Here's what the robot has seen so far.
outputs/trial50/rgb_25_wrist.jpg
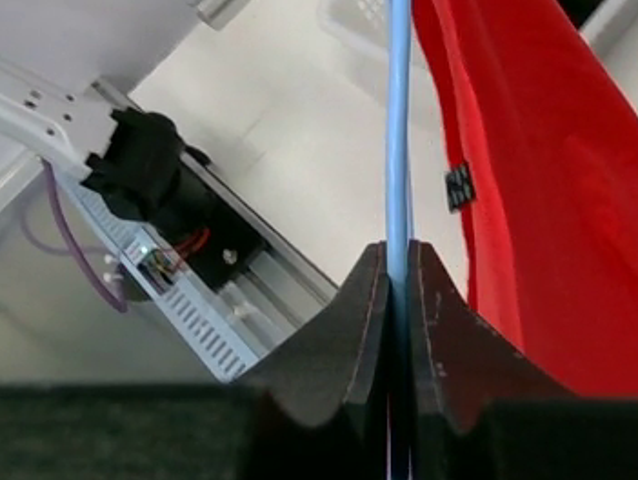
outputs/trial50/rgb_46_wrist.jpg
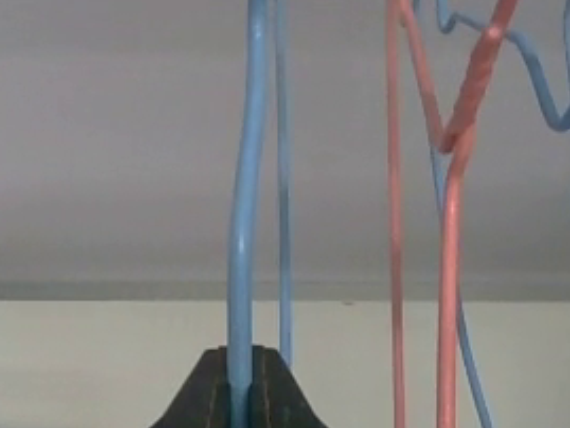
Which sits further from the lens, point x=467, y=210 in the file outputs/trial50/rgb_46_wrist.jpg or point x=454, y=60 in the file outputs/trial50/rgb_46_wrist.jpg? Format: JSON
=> {"value": "point x=467, y=210 in the file outputs/trial50/rgb_46_wrist.jpg"}
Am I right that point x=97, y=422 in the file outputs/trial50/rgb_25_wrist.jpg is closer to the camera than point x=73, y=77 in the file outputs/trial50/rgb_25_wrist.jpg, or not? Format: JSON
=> {"value": true}
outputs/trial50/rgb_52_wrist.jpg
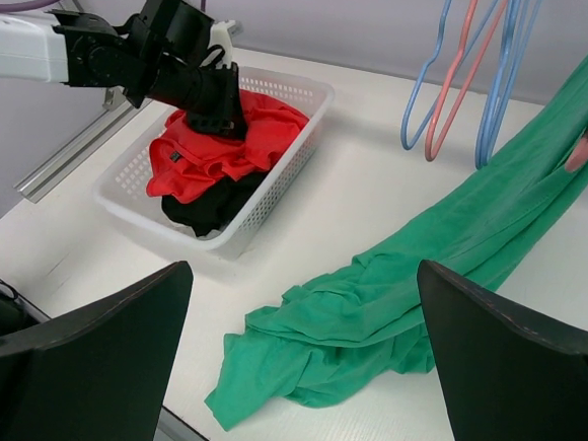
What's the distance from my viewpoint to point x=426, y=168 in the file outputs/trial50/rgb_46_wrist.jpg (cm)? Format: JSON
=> {"value_cm": 64.1}
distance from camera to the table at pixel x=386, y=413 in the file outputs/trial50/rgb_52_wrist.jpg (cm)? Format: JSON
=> {"value_cm": 43.4}
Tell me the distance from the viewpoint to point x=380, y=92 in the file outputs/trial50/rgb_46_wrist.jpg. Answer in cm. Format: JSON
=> {"value_cm": 59.3}
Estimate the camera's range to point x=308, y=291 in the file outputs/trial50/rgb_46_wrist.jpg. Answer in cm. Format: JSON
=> {"value_cm": 71.3}
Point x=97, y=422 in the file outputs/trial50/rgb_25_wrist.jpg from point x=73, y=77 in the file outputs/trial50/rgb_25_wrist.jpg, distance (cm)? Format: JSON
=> {"value_cm": 96.1}
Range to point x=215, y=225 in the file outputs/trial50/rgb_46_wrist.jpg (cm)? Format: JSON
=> {"value_cm": 67.7}
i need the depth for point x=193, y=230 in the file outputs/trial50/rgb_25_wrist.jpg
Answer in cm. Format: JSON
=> {"value_cm": 71.8}
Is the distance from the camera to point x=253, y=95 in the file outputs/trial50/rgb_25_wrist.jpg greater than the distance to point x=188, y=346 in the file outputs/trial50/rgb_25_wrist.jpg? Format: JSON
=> {"value": true}
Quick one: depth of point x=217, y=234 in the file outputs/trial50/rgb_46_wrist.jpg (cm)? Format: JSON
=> {"value_cm": 68.5}
